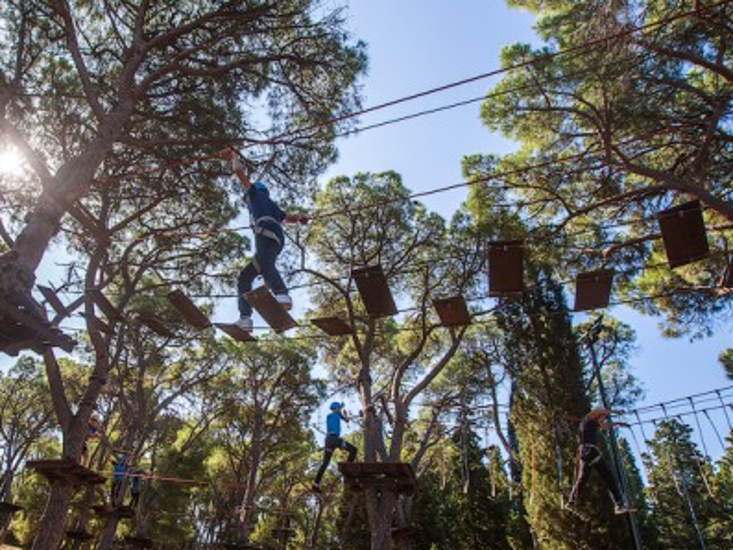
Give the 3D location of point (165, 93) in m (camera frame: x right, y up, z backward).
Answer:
(-3.78, 3.36, -9.45)

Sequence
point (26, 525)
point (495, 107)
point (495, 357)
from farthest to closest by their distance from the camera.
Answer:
point (26, 525) > point (495, 357) > point (495, 107)

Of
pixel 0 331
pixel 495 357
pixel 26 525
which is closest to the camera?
pixel 0 331

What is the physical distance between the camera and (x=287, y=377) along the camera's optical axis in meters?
23.3

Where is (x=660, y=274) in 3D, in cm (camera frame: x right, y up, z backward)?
(728, -6, -1421)

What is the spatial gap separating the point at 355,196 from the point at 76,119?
7165mm

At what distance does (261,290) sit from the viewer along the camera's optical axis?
653 centimetres

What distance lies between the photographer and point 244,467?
26.9 metres

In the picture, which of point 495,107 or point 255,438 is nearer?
point 495,107

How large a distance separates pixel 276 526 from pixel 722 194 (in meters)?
32.6

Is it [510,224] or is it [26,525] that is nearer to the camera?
[510,224]

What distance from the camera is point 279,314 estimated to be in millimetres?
7085

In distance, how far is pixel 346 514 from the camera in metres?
31.1

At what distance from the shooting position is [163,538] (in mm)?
29536

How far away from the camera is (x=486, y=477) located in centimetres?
2881

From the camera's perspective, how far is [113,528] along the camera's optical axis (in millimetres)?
16239

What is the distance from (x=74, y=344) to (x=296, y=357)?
57.1 ft

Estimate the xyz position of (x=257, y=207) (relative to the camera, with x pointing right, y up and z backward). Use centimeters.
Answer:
(-165, 98, -760)

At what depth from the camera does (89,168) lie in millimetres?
7495

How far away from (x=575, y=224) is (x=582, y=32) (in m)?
4.83

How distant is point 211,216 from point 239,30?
14.0 feet

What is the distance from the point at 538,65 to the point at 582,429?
7538 mm

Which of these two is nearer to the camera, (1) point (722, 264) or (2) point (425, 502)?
(1) point (722, 264)
